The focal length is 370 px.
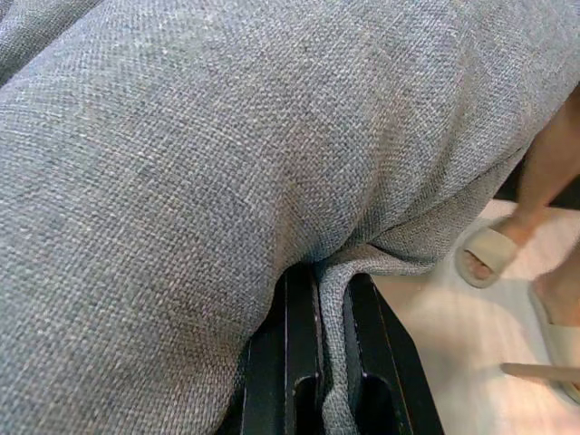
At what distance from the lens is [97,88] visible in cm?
6.1

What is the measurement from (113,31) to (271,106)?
3.3cm

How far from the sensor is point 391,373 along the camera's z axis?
0.064 meters

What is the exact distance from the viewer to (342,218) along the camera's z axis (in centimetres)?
7.2

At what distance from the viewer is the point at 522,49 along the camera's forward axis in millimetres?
99

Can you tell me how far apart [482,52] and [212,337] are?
89 mm

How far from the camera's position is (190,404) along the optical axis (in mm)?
62

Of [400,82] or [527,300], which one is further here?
[527,300]

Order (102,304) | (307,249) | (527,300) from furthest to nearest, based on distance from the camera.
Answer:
(527,300)
(307,249)
(102,304)

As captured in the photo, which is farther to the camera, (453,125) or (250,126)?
(453,125)

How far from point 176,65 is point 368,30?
0.120ft

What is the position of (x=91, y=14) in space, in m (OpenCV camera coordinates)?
(-0.040, -0.041, 0.074)

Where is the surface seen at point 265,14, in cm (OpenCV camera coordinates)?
(-0.5, -3.6, 6.6)

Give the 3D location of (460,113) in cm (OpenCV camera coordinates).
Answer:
(3.9, -2.3, 8.3)

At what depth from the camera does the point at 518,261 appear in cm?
79.2

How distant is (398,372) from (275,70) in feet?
0.186

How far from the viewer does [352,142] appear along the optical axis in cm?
6.6

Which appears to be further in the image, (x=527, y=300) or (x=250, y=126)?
(x=527, y=300)

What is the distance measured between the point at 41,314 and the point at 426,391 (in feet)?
0.203

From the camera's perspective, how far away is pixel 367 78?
0.067 metres

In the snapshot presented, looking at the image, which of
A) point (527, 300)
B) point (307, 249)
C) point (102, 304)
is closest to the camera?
point (102, 304)

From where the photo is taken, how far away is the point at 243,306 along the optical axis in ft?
0.212
